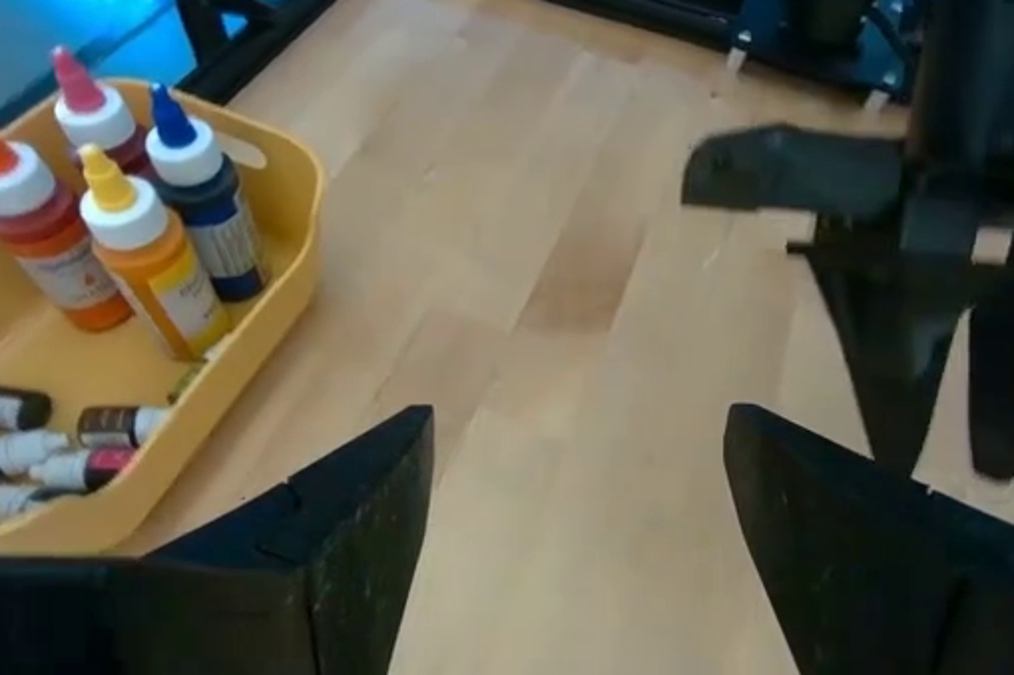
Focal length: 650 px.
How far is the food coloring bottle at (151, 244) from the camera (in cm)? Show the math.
Real size ≈ 3.2 cm
Edges: (111, 273), (180, 225)
Size in pixels = √((180 − 111)² + (273 − 225)²) = 84 px
Depth = focal length × real size ÷ size in pixels = 650 × 3.2 ÷ 84 = 24.8 cm
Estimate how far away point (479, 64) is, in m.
0.47
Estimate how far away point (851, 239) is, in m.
0.18
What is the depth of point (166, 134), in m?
0.26
